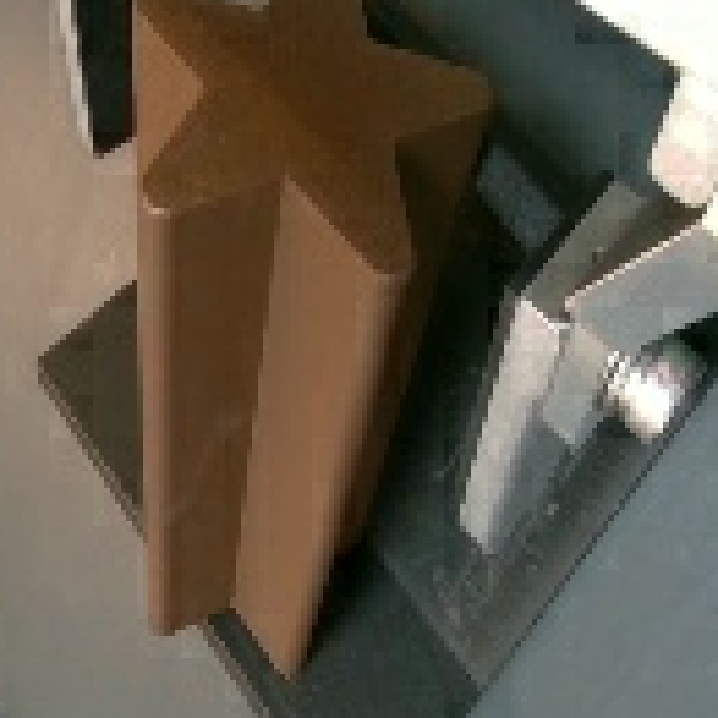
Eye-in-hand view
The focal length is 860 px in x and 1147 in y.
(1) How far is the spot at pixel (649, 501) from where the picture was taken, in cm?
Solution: 18.7 centimetres.
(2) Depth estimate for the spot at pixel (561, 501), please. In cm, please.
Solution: 18.7 centimetres.
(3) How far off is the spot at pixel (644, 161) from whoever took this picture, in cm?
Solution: 18.6 centimetres.
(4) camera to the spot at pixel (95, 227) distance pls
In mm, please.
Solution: 251 millimetres.
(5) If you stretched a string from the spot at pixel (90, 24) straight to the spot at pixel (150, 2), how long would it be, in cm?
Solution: 2.5 centimetres.
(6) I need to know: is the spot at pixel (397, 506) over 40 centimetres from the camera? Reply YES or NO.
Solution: NO.
